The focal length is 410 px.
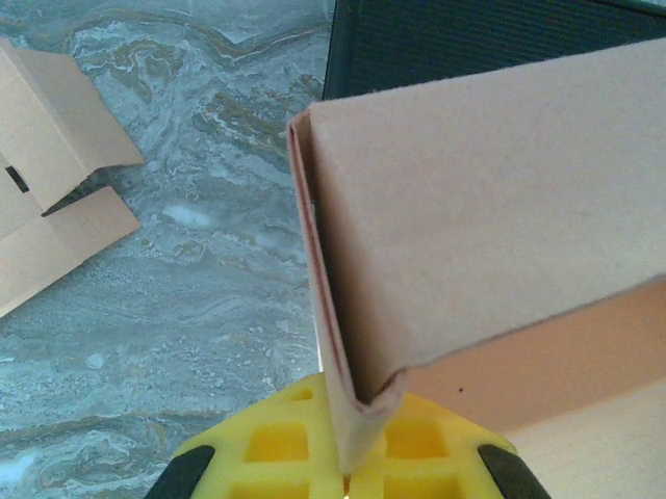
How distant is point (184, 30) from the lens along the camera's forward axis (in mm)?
309

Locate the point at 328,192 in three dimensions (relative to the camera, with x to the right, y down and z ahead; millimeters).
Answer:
(-2, -9, 66)

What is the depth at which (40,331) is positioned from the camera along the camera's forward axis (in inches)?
10.53

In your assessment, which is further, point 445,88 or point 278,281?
point 278,281

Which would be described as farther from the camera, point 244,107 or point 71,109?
point 244,107

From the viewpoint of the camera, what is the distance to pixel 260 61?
31.5 centimetres

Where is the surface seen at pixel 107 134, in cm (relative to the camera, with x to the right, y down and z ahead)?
(-15.7, -7.9, 27.5)

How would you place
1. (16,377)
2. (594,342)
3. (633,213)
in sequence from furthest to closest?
(16,377)
(594,342)
(633,213)

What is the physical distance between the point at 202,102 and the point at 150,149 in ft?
0.170

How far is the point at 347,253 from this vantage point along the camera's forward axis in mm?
61

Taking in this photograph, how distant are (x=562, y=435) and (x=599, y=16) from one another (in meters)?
0.297

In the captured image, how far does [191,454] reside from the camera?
0.061 m

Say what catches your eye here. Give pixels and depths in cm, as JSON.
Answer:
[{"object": "blank", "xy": [52, 187], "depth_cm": 25.5}, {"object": "box wall", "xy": [468, 229], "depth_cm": 5.6}]

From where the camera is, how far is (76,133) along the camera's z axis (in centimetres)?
25.6

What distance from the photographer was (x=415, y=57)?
0.261m

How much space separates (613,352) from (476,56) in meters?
0.208

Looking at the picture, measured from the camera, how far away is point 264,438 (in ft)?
0.226

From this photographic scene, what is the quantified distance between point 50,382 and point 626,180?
0.324 metres
